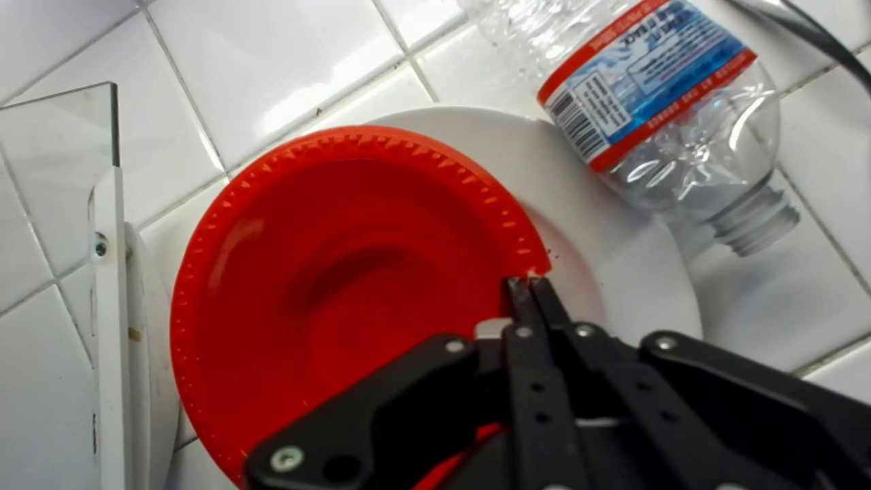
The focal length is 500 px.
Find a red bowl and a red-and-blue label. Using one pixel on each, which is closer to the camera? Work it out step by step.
Red bowl: pixel (354, 286), depth ≈ 22.9 cm
Red-and-blue label: pixel (643, 82), depth ≈ 17.5 cm
Depths: 17.5 < 22.9
Answer: red-and-blue label
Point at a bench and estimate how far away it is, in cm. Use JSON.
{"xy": [258, 62], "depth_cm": 26.6}
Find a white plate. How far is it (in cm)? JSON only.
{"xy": [646, 279], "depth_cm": 20.6}
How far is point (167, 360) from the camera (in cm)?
24.4
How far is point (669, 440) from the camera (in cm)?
8.2
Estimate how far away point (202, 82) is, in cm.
27.0
